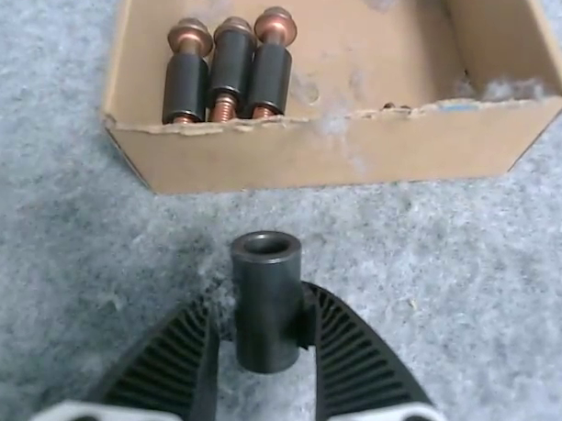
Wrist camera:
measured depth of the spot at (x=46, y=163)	0.190 m
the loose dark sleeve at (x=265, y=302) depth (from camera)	0.104 m
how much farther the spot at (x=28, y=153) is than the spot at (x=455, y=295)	0.039 m
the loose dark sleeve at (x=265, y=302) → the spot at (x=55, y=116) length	0.160 m
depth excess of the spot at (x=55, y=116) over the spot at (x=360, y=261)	0.042 m
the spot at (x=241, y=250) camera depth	0.106 m
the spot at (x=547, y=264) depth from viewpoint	0.158 m
